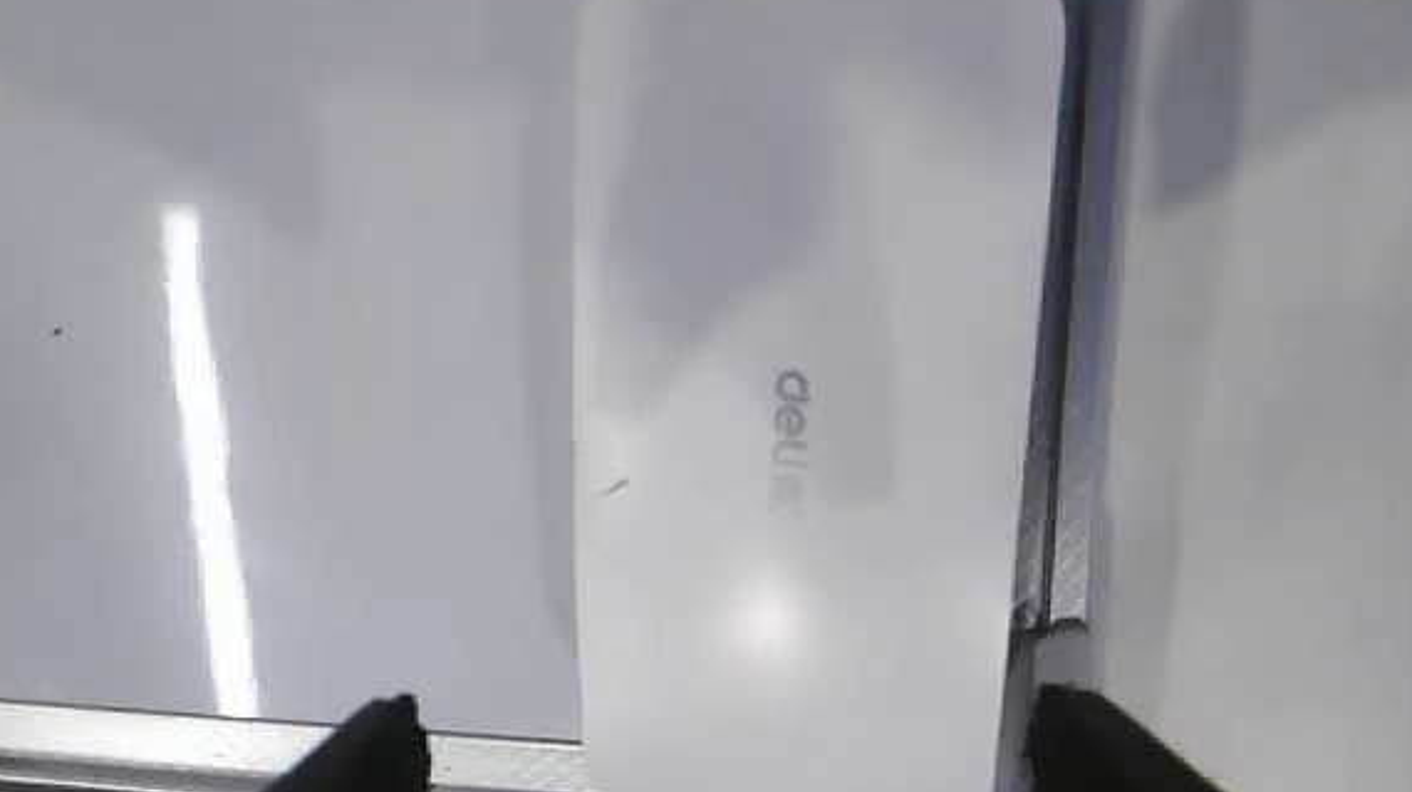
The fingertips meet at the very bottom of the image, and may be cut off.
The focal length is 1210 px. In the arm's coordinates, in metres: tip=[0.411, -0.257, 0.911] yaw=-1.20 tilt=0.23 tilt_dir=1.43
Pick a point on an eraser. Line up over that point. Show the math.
Eraser: pixel (806, 414)
Going straight down, the gripper lands at: (787, 585)
Offset right in the image ≈ 0.002 m
Offset up in the image ≈ 0.025 m
Image right, in the arm's axes = (cos(yaw), sin(yaw)) = (cos(-1.20), sin(-1.20)) = (0.362, -0.932)
Image up, in the arm's axes = (-sin(yaw), cos(yaw)) = (0.932, 0.362)
Move = offset right × image right + offset up × image up = 0.002 × (0.362, -0.932) + 0.025 × (0.932, 0.362) = (0.024, 0.007) m
Goal = tip + move = (0.411, -0.257) + (0.024, 0.007) = (0.435, -0.250) m
Length of the move = √(0.024² + 0.007²) = 0.025 m
Lined up before moving (within 0.02 m)? 0.025 ≥ 0.02, so no
